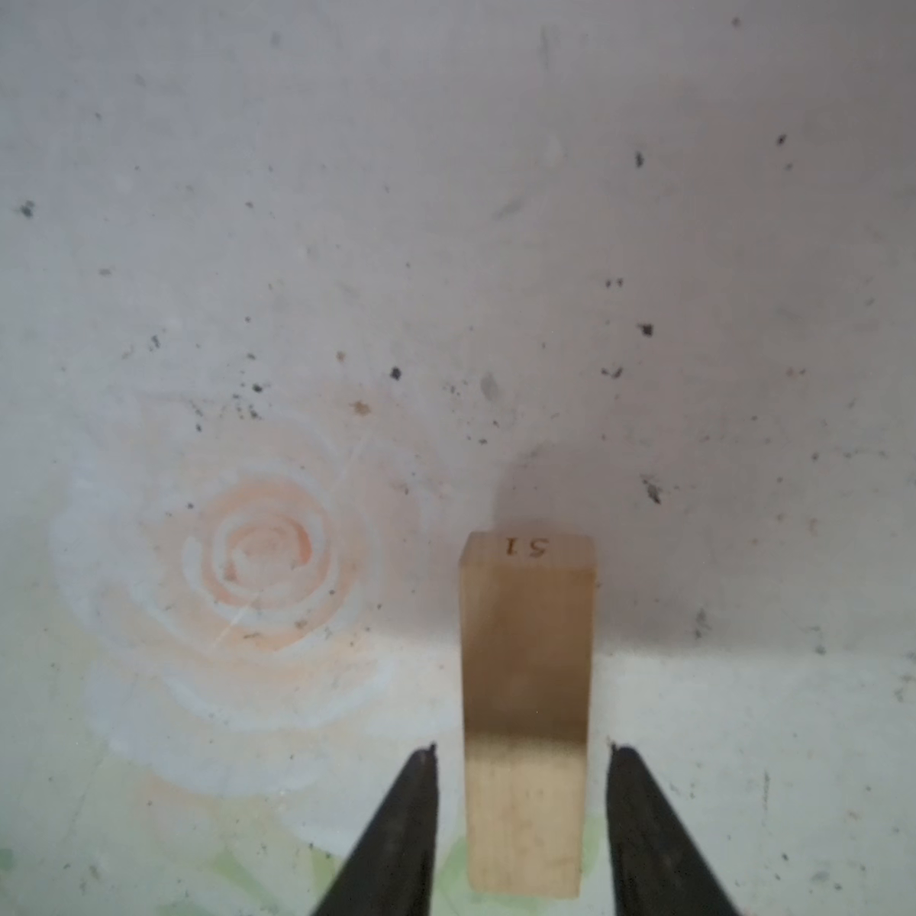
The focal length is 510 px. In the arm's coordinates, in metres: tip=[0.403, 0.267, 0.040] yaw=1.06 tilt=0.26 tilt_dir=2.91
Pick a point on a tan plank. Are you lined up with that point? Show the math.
Tan plank: pixel (526, 697)
Where the gripper would land: (519, 743)
Error right in the picture ≈ 0.001 m
Error up in the picture ≈ 0.010 m
Picture right, in the arm's axes = (cos(yaw), sin(yaw)) = (cos(1.06), sin(1.06)) = (0.489, 0.872)
Picture up, in the arm's axes = (-sin(yaw), cos(yaw)) = (-0.872, 0.489)
Move = error right * picture right + error up * picture up = 0.001 * (0.489, 0.872) + 0.010 * (-0.872, 0.489) = (-0.008, 0.006) m
Target = tip + move = (0.403, 0.267) + (-0.008, 0.006) = (0.395, 0.273) m
Distance to move = sqrt((-0.008)^2 + 0.006^2) = 0.010 m
Lined up (within 0.02 m)? 0.010 < 0.02, so yes
